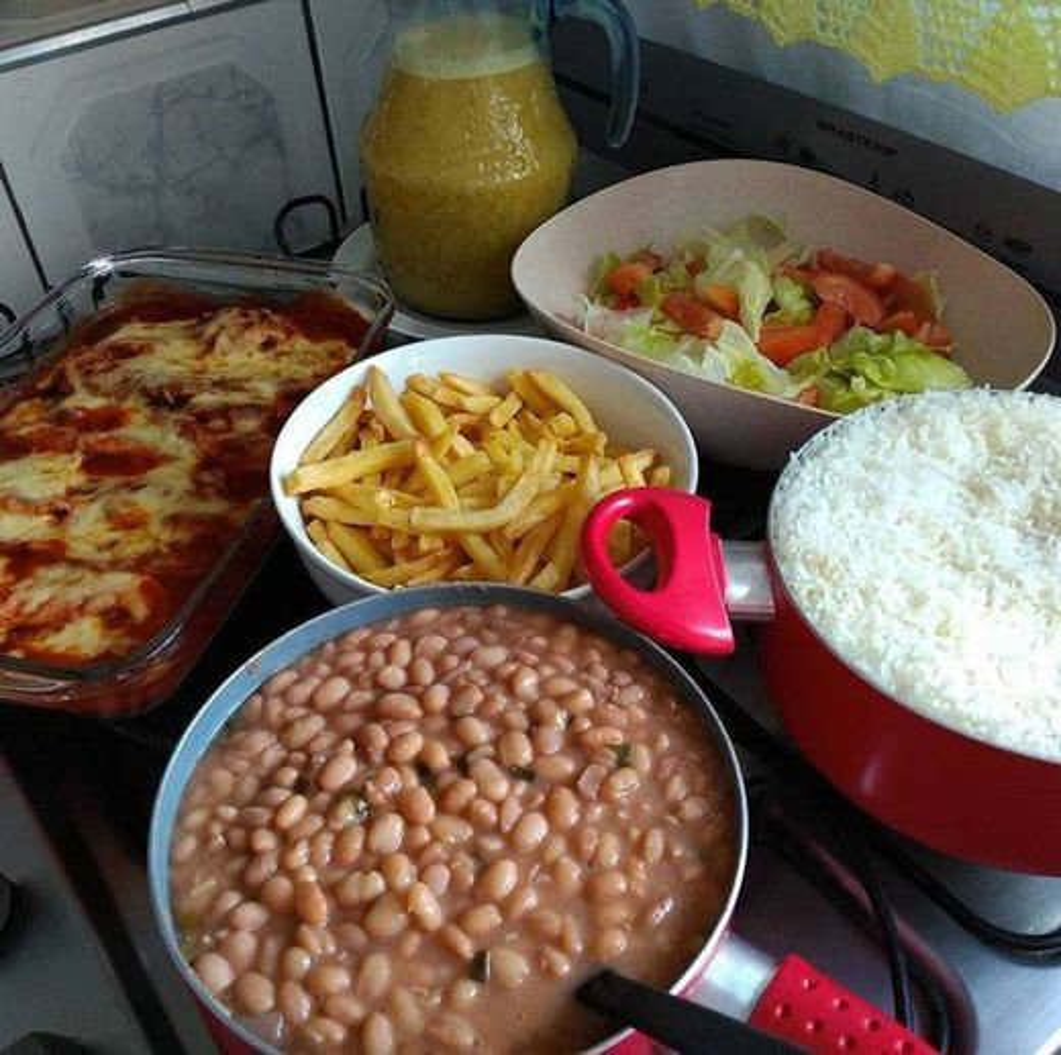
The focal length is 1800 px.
Check whether the width of the orange juice is under 0.3 m. Yes
What is the distance between the white bowl of french fries at (470, 466) and the orange juice at (464, 162), measured point to point? Roughly 0.191 m
Camera-to-white ceramic bowl at (811, 219) range? Roughly 0.976 m
